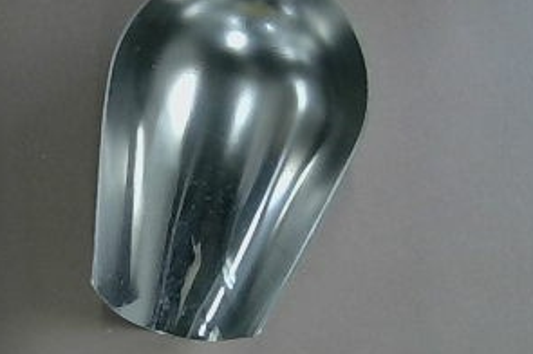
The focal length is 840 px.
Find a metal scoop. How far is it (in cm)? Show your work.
Pixel: (237, 93)
Edges: (113, 65), (366, 95)
Span in the image = sqrt((366 - 113)^2 + (95 - 65)^2) = 255 px
Physical span: about 9.6 cm
Depth = focal length * physical span / span in the image = 840 * 9.6 / 255 = 31.6 cm
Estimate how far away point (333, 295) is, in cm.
35.2
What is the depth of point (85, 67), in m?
0.349
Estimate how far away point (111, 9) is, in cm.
34.9
